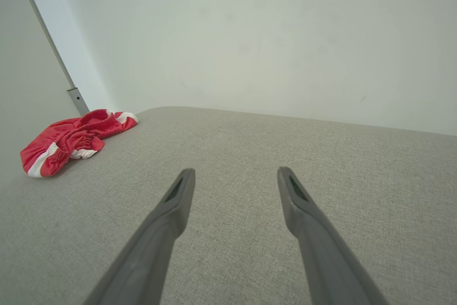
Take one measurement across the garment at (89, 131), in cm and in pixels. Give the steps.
Physical span ~ 21.6 cm
Endpoints: (22, 164), (128, 112)
Span in pixels = sqrt((128 - 22)**2 + (164 - 112)**2) = 118 px
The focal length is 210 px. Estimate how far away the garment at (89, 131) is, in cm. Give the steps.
Depth = focal length * physical span / span in pixels = 210 * 21.6 / 118 = 38.4 cm
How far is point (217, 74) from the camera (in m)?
0.657
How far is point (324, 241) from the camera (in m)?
0.069
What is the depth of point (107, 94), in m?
1.018
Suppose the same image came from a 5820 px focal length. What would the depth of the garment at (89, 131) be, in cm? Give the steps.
Depth = focal length * physical span / span in pixels = 5820 * 21.6 / 118 = 1065.4 cm
